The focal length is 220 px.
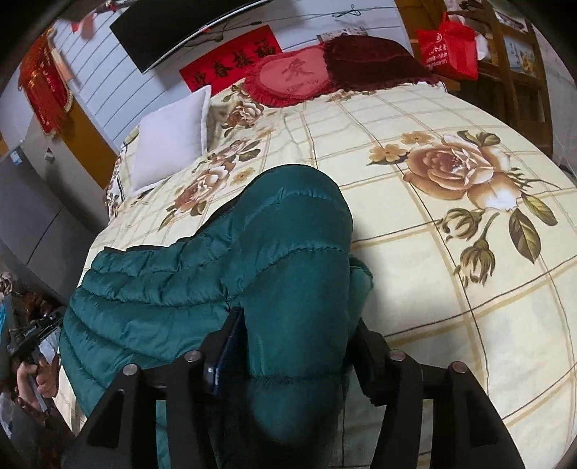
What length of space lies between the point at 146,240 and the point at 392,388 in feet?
1.745

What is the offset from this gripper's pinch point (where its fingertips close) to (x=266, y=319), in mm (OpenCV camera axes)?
(-12, -10, -37)

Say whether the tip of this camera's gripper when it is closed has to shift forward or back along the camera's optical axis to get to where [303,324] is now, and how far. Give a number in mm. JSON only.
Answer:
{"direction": "back", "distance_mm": 48}

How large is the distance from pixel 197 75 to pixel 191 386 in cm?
122.0

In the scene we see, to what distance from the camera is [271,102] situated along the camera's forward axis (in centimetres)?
79.2

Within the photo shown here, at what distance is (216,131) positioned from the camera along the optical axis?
782 mm

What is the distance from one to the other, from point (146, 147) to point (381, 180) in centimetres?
89.3

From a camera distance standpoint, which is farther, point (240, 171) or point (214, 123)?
point (214, 123)

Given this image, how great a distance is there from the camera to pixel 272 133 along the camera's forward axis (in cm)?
50.3

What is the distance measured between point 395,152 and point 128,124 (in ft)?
4.465

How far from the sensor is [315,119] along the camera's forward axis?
18.02 inches

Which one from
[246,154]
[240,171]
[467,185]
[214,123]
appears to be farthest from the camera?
[214,123]

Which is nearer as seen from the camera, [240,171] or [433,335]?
[433,335]

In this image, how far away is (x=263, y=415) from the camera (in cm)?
6.8

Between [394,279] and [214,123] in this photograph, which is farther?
[214,123]

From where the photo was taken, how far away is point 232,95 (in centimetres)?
79.1

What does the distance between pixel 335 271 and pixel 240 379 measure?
0.200ft

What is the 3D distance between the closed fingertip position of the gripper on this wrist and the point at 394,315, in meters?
0.082

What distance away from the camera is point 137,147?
0.715m

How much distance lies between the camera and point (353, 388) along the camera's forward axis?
0.131 metres

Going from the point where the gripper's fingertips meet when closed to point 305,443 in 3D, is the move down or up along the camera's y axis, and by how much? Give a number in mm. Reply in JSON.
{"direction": "down", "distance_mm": 33}

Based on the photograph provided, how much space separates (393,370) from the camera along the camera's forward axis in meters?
0.068

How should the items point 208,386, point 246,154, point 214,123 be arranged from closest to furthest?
point 208,386, point 246,154, point 214,123

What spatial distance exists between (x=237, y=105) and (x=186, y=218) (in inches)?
27.92

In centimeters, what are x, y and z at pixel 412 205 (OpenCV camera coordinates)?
(12.9, -5.4, 20.7)

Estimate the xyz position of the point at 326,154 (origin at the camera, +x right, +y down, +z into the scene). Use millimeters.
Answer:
(58, -167, 334)

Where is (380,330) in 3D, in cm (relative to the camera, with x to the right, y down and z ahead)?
(6.7, 5.6, 15.1)
